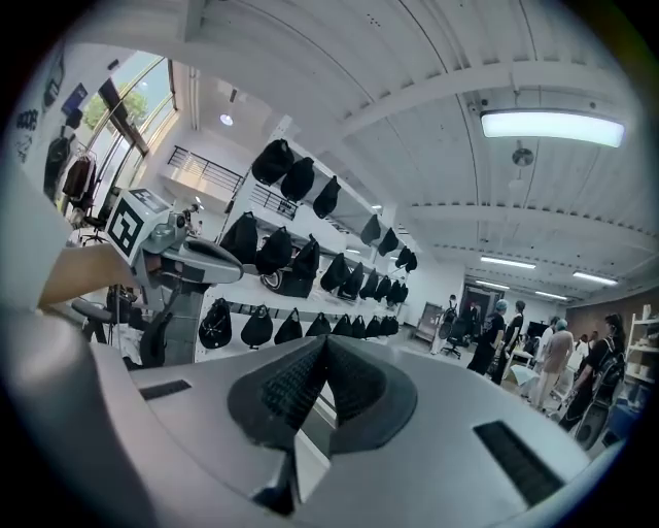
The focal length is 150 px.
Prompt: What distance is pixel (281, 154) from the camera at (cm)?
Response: 64.0 centimeters

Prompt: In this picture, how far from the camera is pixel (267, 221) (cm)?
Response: 72.3 centimeters

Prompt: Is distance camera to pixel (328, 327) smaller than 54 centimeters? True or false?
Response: False

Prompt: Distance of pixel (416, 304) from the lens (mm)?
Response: 4904 millimeters

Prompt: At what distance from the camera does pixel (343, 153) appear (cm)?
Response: 170.7 centimeters

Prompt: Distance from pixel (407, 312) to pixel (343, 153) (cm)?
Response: 527.7 centimeters

